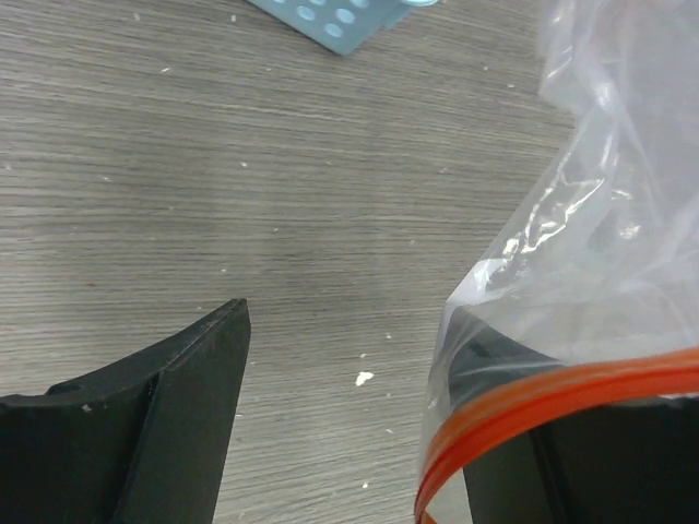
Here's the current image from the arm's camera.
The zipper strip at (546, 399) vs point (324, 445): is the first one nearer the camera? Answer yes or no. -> yes
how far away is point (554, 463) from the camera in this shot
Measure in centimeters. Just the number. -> 7.0
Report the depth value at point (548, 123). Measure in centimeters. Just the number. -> 28.6
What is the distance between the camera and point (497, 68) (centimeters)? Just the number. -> 26.8
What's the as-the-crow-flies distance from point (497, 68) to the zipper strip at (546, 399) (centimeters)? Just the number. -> 25.1
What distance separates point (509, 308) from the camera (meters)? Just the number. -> 0.283
